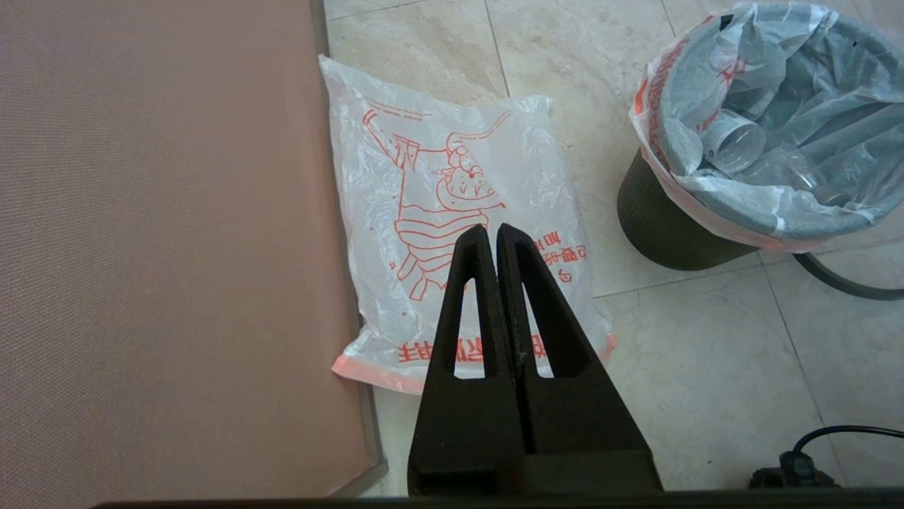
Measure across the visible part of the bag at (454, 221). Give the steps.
Physical span ≈ 33.2 cm
Edge pixels: (344, 226), (581, 216)
Span in the image = sqrt((581 - 344)^2 + (226 - 216)^2) = 237 px
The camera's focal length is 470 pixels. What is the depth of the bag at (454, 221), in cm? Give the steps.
Depth = focal length * physical span / span in the image = 470 * 33.2 / 237 = 65.8 cm
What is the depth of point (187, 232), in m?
0.351
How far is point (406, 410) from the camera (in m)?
0.675
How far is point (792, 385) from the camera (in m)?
0.649
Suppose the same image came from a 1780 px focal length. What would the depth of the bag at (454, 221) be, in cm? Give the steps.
Depth = focal length * physical span / span in the image = 1780 * 33.2 / 237 = 249.4 cm
